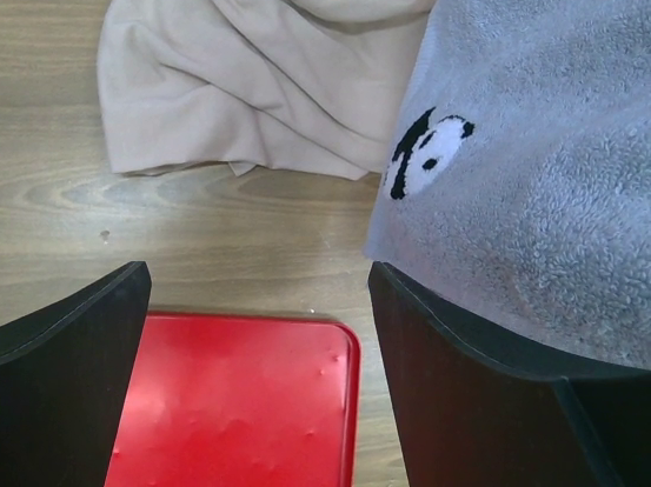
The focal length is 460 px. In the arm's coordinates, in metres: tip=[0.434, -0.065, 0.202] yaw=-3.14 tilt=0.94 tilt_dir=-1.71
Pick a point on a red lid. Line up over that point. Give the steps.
Red lid: pixel (241, 402)
Spot straight below the gripper: (220, 254)
Gap right in the picture ≈ 0.016 m
Gap up in the picture ≈ -0.105 m
Picture right, in the arm's axes = (cos(yaw), sin(yaw)) = (cos(-3.14), sin(-3.14)) = (-1.000, -0.002)
Picture up, in the arm's axes = (-sin(yaw), cos(yaw)) = (0.002, -1.000)
Move = gap right × picture right + gap up × picture up = 0.016 × (-1.000, -0.002) + (-0.105) × (0.002, -1.000) = (-0.016, 0.105) m
Goal = tip + move = (0.434, -0.065) + (-0.016, 0.105) = (0.418, 0.040) m
Distance to move = √((-0.016)² + 0.105²) = 0.106 m
Already lined up (within 0.02 m)? 0.106 ≥ 0.02, so no
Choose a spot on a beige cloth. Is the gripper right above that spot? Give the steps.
Beige cloth: pixel (259, 44)
Spot straight below the gripper: (220, 254)
Gap right in the picture ≈ 0.022 m
Gap up in the picture ≈ 0.140 m
Picture right, in the arm's axes = (cos(yaw), sin(yaw)) = (cos(-3.14), sin(-3.14)) = (-1.000, -0.002)
Picture up, in the arm's axes = (-sin(yaw), cos(yaw)) = (0.002, -1.000)
Move = gap right × picture right + gap up × picture up = 0.022 × (-1.000, -0.002) + 0.140 × (0.002, -1.000) = (-0.022, -0.140) m
Goal = tip + move = (0.434, -0.065) + (-0.022, -0.140) = (0.412, -0.205) m
Distance to move = √((-0.022)² + (-0.140)²) = 0.142 m
Lined up (within 0.02 m)? 0.142 ≥ 0.02, so no
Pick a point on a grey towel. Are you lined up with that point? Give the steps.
Grey towel: pixel (513, 205)
Spot straight below the gripper: (220, 254)
Gap right in the picture ≈ 0.065 m
Gap up in the picture ≈ 0.020 m
Picture right, in the arm's axes = (cos(yaw), sin(yaw)) = (cos(-3.14), sin(-3.14)) = (-1.000, -0.002)
Picture up, in the arm's axes = (-sin(yaw), cos(yaw)) = (0.002, -1.000)
Move = gap right × picture right + gap up × picture up = 0.065 × (-1.000, -0.002) + 0.020 × (0.002, -1.000) = (-0.065, -0.020) m
Goal = tip + move = (0.434, -0.065) + (-0.065, -0.020) = (0.369, -0.085) m
Distance to move = √((-0.065)² + (-0.020)²) = 0.068 m
Lined up (within 0.02 m)? 0.068 ≥ 0.02, so no
